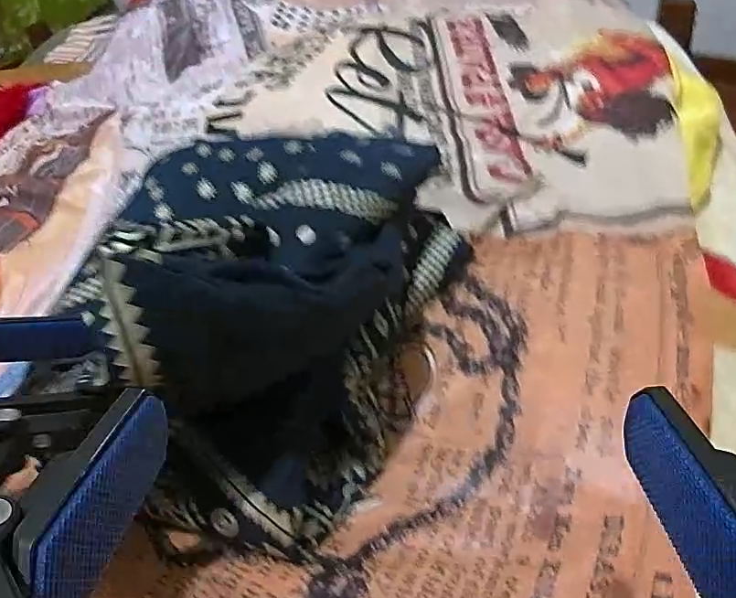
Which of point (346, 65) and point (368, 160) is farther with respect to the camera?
point (346, 65)

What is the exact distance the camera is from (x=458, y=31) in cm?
52.1

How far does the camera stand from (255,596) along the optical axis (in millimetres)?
212

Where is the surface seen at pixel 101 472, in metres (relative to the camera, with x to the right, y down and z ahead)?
(-0.045, 0.031, 0.085)

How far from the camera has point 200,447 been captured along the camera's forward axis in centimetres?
22.8

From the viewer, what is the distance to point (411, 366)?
0.31 m

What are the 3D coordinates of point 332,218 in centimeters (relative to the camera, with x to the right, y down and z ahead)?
(-1.8, -4.0, 27.8)

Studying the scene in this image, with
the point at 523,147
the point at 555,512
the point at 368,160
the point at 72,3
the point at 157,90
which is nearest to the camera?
the point at 555,512

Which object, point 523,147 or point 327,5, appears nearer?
point 523,147

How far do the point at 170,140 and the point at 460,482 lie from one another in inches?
16.31

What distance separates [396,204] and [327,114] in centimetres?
18.3

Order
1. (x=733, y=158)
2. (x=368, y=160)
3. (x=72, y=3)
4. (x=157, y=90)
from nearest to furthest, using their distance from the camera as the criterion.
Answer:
(x=368, y=160) < (x=733, y=158) < (x=157, y=90) < (x=72, y=3)

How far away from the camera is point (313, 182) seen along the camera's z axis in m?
0.29

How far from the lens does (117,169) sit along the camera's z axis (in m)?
0.54

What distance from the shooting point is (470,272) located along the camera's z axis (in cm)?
34.5

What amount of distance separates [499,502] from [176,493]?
14.5 cm

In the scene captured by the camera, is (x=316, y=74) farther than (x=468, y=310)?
Yes

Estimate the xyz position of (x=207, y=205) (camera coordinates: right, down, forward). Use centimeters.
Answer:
(-9.0, -5.0, 30.0)

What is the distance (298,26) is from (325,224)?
19.45 inches

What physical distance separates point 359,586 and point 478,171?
11.76 inches

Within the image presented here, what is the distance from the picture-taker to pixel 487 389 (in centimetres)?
28.8

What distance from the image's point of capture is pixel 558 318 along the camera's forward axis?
0.30 m

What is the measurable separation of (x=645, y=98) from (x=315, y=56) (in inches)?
12.52
